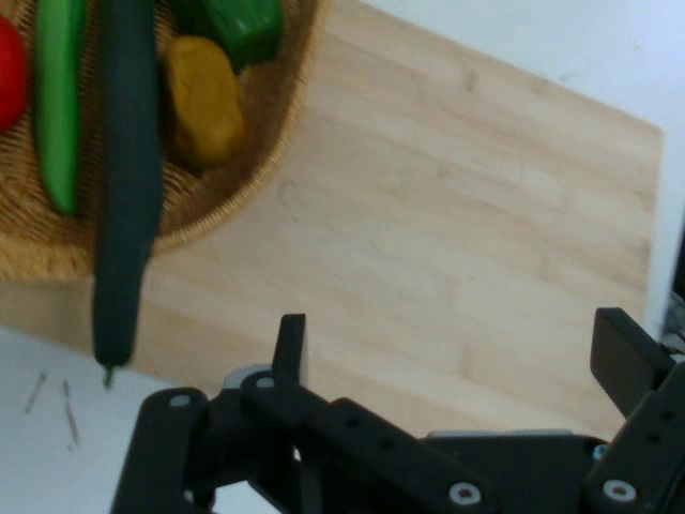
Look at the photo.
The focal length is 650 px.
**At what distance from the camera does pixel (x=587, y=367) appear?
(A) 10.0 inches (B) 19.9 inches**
(B) 19.9 inches

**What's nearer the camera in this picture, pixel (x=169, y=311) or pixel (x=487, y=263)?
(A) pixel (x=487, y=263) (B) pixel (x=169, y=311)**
(B) pixel (x=169, y=311)

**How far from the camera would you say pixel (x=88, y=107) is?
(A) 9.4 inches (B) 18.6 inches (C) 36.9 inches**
(B) 18.6 inches

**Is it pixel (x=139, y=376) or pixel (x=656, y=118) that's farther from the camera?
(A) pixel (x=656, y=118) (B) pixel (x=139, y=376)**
(A) pixel (x=656, y=118)

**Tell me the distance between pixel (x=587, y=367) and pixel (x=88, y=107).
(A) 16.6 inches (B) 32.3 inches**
(A) 16.6 inches

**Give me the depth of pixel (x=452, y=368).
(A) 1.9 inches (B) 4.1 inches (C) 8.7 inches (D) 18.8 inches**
(D) 18.8 inches

